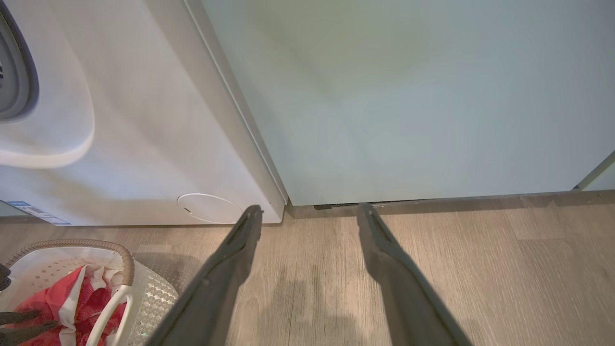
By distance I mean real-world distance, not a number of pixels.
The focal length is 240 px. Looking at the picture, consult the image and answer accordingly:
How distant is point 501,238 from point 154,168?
21.57 inches

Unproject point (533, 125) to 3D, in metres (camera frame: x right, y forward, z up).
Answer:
(0.232, 0.231, 0.051)

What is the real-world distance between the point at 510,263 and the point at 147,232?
0.70 metres

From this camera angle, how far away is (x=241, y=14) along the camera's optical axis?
16.3cm

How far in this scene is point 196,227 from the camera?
0.51 meters

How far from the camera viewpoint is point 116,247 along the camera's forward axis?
332mm

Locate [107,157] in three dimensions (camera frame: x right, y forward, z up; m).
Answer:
(-0.263, 0.304, 0.023)

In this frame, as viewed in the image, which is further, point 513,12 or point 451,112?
point 451,112

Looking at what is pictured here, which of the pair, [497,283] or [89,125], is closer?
[89,125]

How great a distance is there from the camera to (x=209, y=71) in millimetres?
214

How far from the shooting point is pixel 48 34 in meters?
0.19

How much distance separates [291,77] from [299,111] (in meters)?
0.04

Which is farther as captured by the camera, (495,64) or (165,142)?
(165,142)

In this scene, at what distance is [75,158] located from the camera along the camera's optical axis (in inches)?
12.44

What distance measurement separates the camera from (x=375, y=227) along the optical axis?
89 mm

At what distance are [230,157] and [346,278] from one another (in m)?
0.27

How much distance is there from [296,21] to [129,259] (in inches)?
14.12

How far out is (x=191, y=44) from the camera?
19.3 centimetres

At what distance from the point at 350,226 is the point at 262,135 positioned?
269 mm

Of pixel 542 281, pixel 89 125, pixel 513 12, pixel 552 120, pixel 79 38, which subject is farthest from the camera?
pixel 542 281

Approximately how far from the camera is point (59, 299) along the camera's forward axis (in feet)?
1.14

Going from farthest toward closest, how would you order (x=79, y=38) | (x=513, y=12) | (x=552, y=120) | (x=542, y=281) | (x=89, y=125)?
(x=542, y=281) → (x=89, y=125) → (x=552, y=120) → (x=79, y=38) → (x=513, y=12)

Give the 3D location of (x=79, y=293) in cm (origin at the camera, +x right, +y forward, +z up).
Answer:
(-36.8, 36.3, -19.2)
